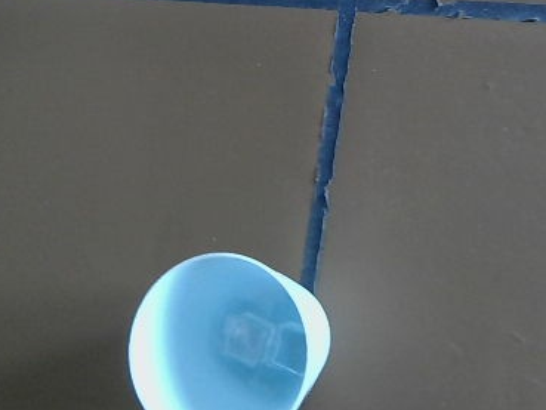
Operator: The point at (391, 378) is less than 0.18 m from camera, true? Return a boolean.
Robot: False
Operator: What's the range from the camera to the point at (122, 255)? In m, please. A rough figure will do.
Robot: ~0.39 m.
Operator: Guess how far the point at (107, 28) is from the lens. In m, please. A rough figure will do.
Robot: ~0.41 m.
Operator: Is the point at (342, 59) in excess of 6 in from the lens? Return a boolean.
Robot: True
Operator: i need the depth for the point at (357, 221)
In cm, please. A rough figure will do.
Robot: ~35 cm.
